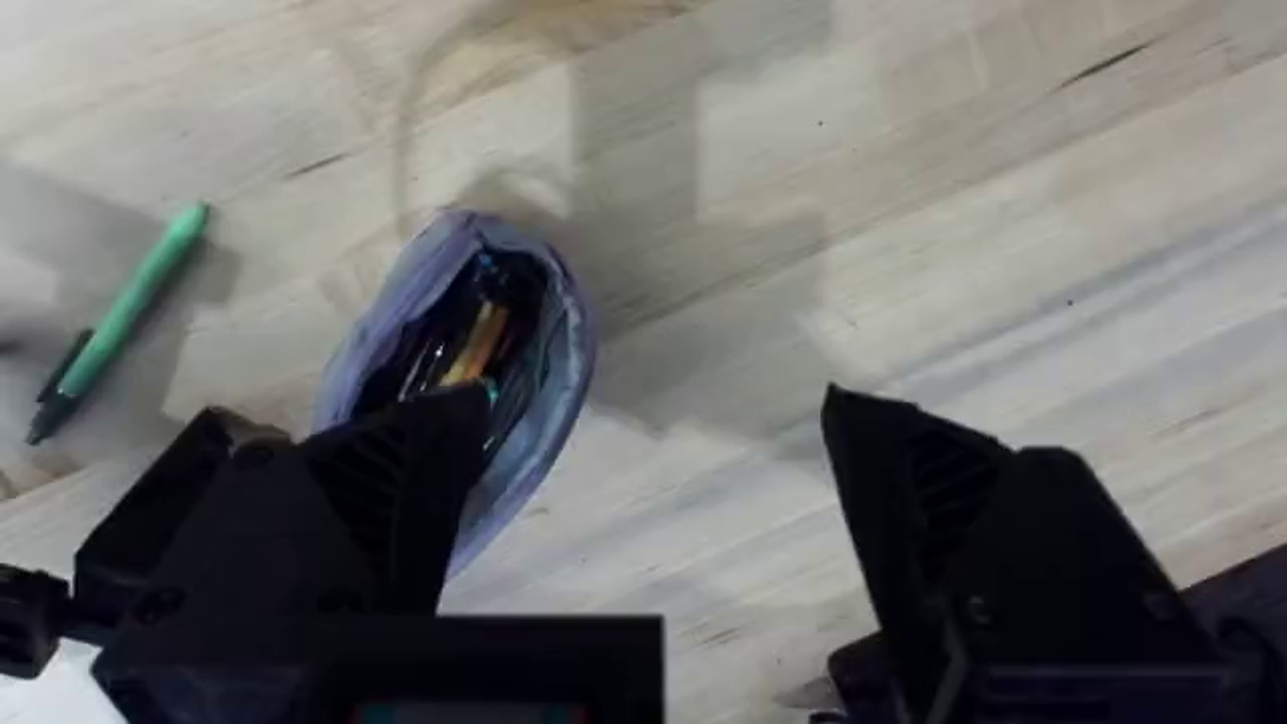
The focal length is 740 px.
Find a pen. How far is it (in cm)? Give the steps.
Location: (119, 310)
Endpoints: (26, 438), (210, 207)
Size in the image = sqrt((210 - 26)^2 + (438 - 207)^2) = 295 px
Physical size ≈ 14.6 cm
Distance from the camera = focal length * physical size / size in the image = 740 * 14.6 / 295 = 36.6 cm
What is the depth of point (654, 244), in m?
0.38
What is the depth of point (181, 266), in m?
0.35
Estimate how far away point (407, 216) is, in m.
0.36
